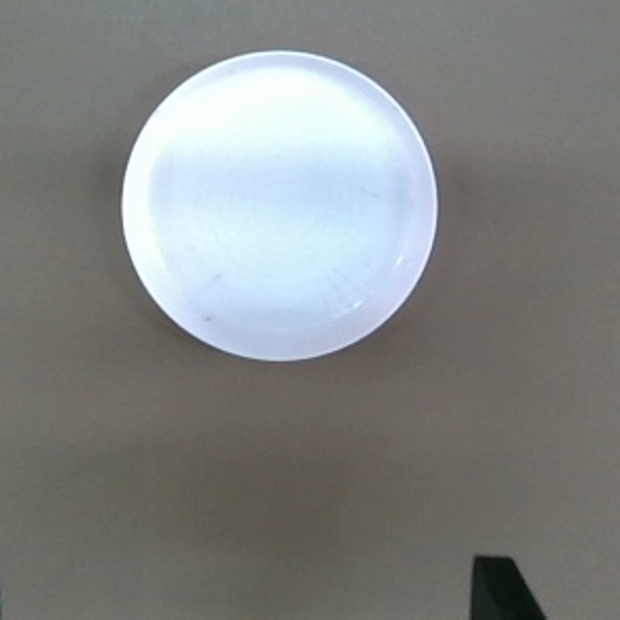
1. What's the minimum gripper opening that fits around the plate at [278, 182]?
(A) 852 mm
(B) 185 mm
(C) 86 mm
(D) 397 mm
B
